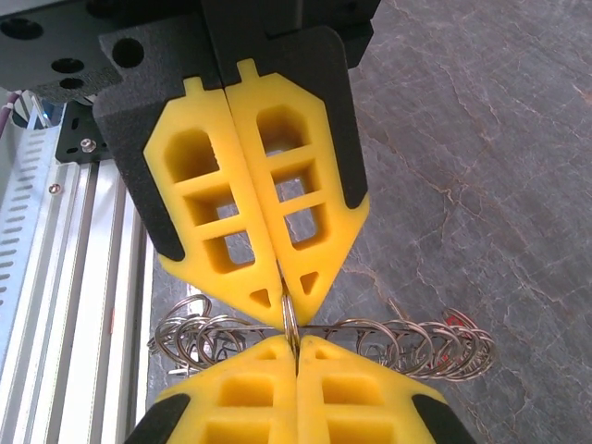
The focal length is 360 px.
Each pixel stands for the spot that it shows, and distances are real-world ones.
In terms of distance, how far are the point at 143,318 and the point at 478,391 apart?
234 millimetres

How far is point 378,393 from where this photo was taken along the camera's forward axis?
6.7 centimetres

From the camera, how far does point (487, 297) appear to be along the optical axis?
0.811ft

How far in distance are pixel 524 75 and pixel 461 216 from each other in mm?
171

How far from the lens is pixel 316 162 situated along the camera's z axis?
8.4 centimetres

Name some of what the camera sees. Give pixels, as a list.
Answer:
- keyring (418, 347)

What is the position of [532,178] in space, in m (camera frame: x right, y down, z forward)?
(0.186, -0.032, 0.286)

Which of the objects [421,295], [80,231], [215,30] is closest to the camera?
[215,30]

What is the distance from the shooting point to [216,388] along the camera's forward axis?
66mm

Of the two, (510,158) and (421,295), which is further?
(510,158)

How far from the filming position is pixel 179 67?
75 millimetres

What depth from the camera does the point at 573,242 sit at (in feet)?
0.85

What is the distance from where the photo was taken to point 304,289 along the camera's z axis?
3.81 inches

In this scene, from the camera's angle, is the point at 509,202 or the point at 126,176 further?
the point at 509,202

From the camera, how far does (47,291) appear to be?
0.28 m

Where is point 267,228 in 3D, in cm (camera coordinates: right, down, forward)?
(-0.8, 0.2, 8.8)

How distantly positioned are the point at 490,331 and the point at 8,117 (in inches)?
19.62

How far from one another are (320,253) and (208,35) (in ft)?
0.18
